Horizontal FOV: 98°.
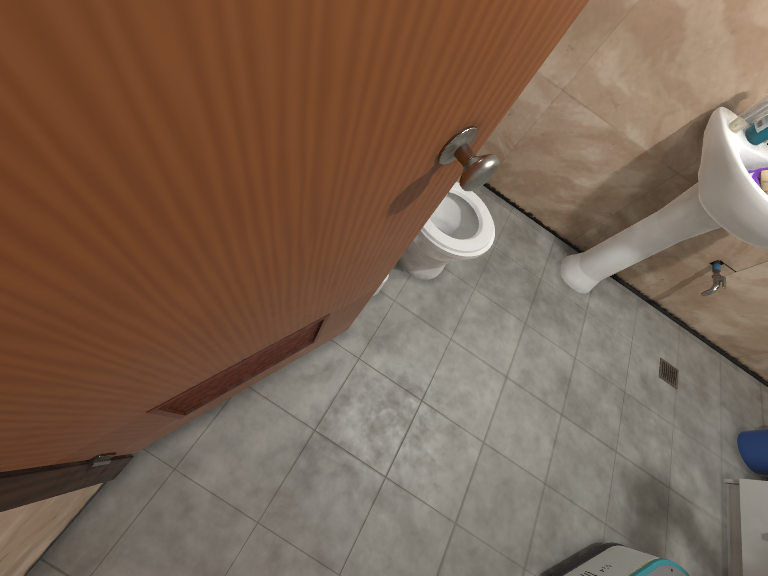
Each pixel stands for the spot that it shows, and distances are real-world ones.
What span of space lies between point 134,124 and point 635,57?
5.392 ft

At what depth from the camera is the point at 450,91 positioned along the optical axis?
0.315 m

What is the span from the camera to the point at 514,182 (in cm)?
180.0

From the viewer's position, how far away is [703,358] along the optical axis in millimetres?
1901

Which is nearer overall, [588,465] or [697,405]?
[588,465]

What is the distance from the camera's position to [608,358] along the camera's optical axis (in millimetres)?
1687

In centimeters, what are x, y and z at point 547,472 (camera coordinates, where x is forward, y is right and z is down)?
(135.3, 66.6, 75.1)

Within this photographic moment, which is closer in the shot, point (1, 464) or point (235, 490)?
point (1, 464)

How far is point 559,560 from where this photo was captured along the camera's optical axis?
1.234 m

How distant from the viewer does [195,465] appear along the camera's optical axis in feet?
3.349

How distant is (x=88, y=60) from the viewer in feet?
0.466

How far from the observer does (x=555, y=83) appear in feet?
4.522

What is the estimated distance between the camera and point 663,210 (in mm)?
1398

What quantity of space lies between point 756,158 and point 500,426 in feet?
4.259

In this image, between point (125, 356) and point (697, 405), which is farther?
point (697, 405)

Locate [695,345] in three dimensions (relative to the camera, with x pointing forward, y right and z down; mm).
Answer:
(1924, 1804, 333)

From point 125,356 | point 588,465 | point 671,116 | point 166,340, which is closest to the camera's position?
point 125,356

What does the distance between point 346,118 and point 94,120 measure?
0.527ft

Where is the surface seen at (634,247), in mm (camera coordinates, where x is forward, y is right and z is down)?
(1495, 1127, -182)

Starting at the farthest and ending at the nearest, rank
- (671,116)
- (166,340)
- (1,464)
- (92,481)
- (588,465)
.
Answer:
(588,465)
(671,116)
(92,481)
(1,464)
(166,340)

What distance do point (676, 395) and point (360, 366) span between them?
1.690 metres

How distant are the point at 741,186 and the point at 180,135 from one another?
150.0 centimetres

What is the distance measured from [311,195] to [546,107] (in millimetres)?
1543
